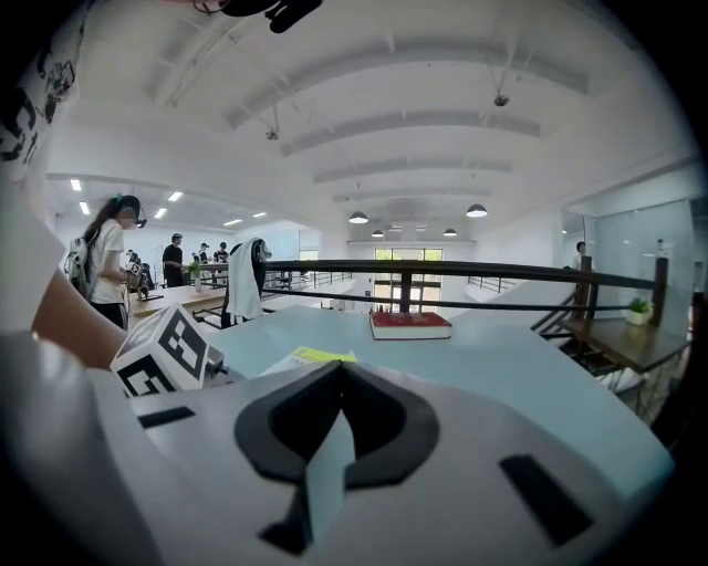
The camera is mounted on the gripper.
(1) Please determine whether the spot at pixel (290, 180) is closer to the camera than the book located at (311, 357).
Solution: no
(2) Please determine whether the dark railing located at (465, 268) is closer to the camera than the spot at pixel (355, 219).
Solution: yes
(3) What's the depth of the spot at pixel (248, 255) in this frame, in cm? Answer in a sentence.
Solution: The range from the camera to the spot at pixel (248, 255) is 91.2 cm.
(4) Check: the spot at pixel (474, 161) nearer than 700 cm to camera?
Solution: yes
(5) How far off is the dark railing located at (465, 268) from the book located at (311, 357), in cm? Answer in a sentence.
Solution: The segment joining the book located at (311, 357) and the dark railing located at (465, 268) has a length of 81.4 cm.
